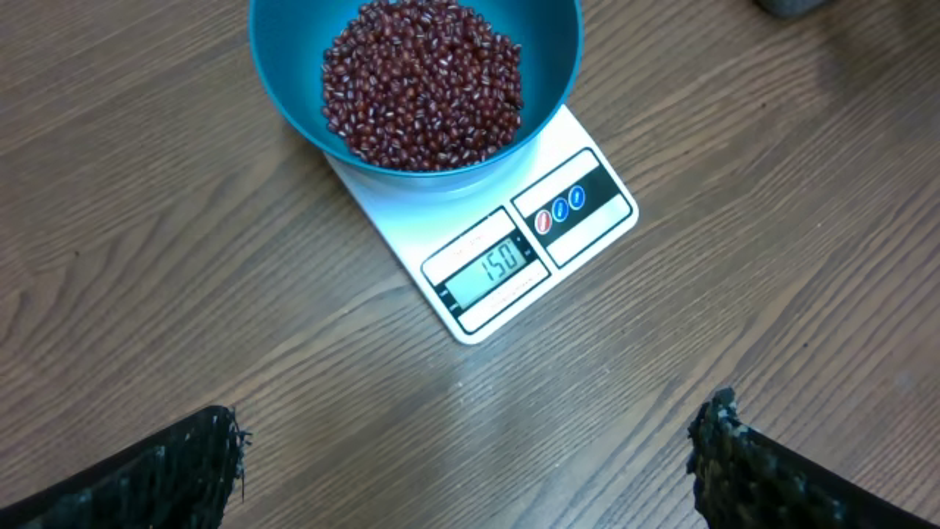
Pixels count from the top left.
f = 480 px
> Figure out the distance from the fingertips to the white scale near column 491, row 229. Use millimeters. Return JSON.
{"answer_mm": 218}
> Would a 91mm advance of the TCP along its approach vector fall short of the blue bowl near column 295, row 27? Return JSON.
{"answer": true}
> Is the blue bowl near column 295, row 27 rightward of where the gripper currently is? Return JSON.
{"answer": false}
